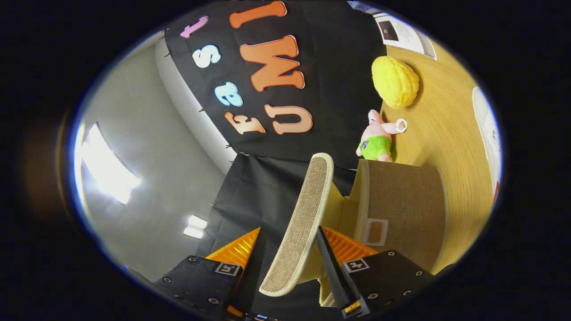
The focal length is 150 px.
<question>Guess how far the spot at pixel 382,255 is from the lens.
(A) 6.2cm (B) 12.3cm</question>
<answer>(A)</answer>
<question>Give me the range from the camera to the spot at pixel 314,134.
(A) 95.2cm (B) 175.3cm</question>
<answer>(A)</answer>
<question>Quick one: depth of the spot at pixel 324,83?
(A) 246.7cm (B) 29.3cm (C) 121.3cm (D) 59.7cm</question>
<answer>(D)</answer>
